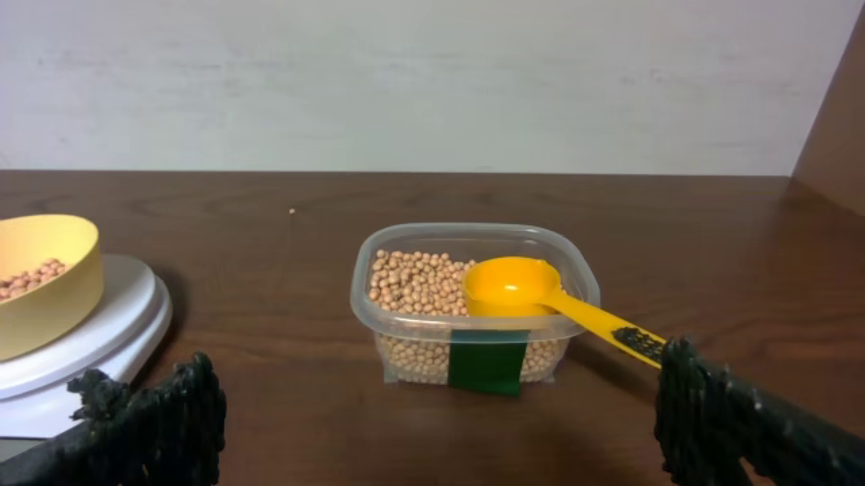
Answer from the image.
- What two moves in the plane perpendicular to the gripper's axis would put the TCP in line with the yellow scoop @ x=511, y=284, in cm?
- 5.5 cm right, then 7.9 cm down.
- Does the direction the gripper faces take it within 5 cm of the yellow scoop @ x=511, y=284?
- No.
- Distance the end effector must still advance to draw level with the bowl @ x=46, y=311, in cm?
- 14.5 cm.
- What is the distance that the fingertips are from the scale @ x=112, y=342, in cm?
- 28.2 cm.
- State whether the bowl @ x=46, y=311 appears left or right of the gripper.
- Left.
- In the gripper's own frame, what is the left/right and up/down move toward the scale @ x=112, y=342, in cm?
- 20.7 cm left, then 10.7 cm down.
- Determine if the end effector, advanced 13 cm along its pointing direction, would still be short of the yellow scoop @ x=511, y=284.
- Yes.
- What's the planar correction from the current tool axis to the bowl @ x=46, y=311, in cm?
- 22.9 cm left, then 7.5 cm down.
